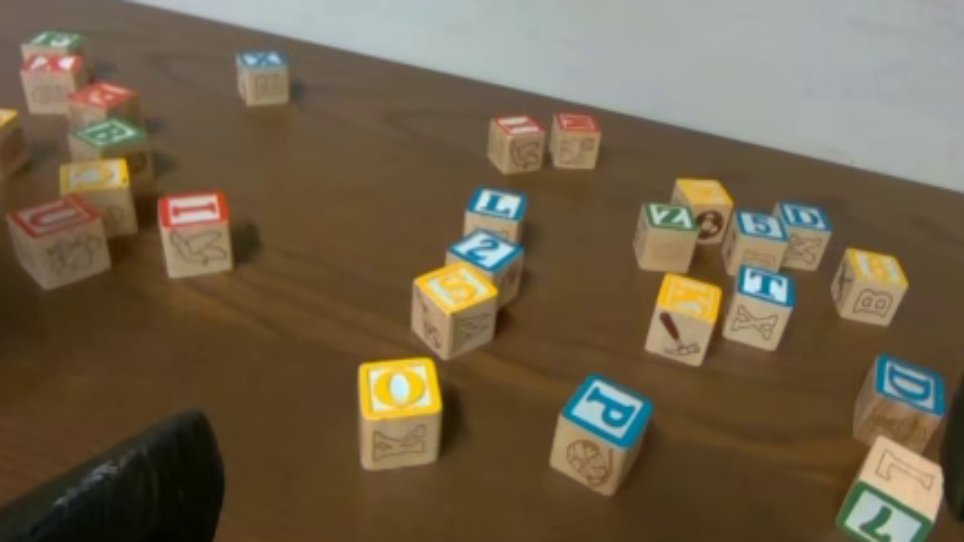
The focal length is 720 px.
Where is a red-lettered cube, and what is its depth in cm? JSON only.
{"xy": [196, 241], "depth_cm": 35.0}
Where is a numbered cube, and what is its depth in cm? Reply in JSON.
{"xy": [600, 425], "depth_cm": 27.8}
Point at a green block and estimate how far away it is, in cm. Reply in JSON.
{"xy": [878, 518], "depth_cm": 28.4}
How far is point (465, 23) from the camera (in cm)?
61.6
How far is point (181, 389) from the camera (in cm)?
29.9
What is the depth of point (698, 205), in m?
0.44
